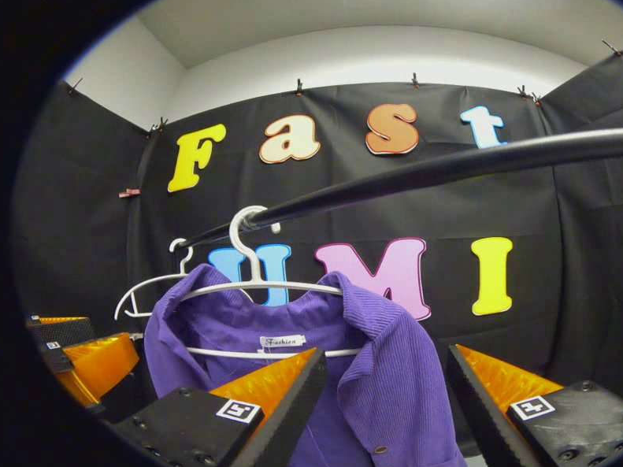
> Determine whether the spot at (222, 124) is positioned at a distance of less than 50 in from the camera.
yes
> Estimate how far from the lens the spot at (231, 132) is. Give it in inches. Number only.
37.1
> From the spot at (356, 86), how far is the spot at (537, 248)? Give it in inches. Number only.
40.8
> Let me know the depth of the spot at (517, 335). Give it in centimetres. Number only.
60.5
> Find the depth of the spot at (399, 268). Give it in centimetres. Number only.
72.1
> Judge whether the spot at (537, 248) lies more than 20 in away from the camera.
yes
